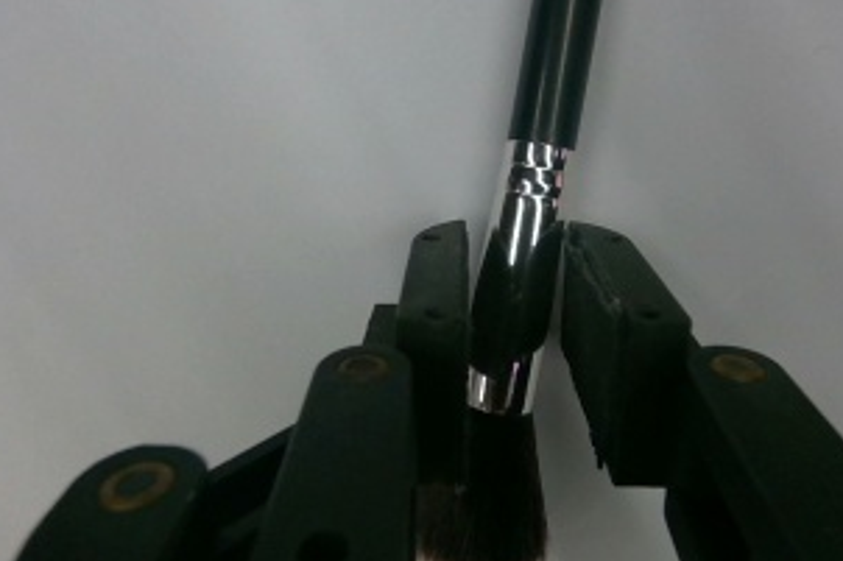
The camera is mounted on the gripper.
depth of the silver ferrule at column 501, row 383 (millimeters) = 89
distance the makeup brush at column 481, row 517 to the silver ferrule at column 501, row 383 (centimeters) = 1.9
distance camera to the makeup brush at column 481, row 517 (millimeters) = 85
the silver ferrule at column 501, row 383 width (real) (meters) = 0.011
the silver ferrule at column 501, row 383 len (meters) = 0.039
